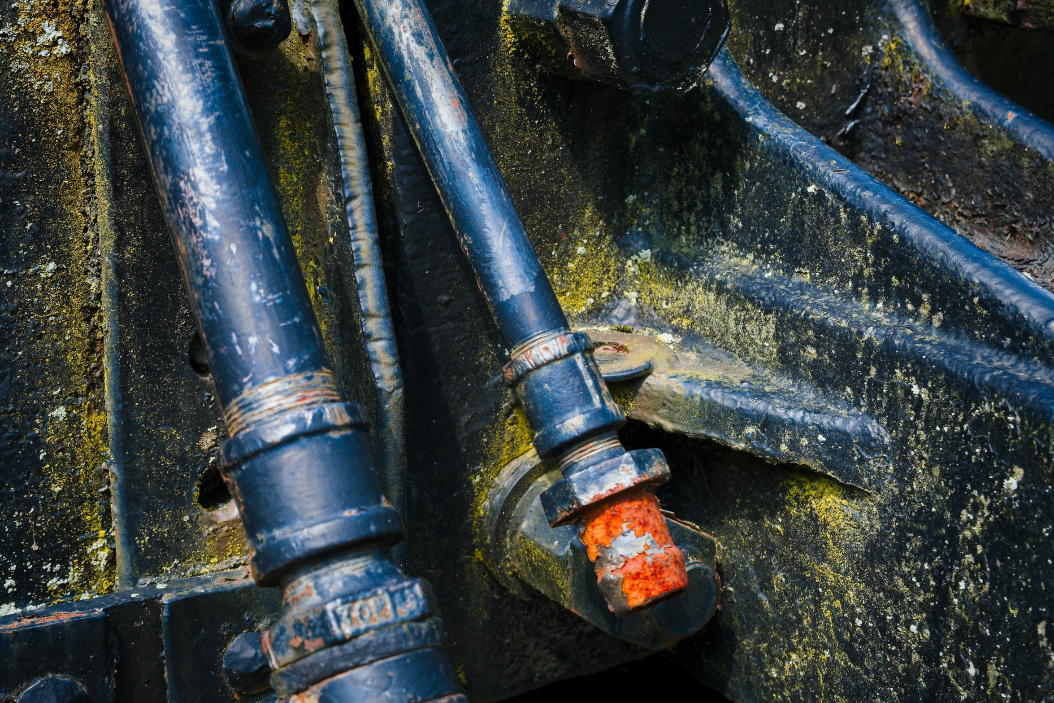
how far is the hex nut at (603, 483) from the orange painted bolt end at (632, 551) in real life
Report lengths in centimetres.
Answer:
3.1 centimetres.
Which would the camera see as farther away: the orange painted bolt end or pixel (1013, 140)?
Answer:
Pixel (1013, 140).
Distance of the hex nut at (603, 483) from camera < 100 centimetres? (yes/no)
Answer:
Yes.
What's the length of the vector from pixel (558, 208) to the bolt at (247, 664), in centimetres?
Answer:
28.6 centimetres.
Calculate the distance from pixel (153, 434) to pixel (728, 540). Report lengths in centimetres.
Answer:
28.3 centimetres.
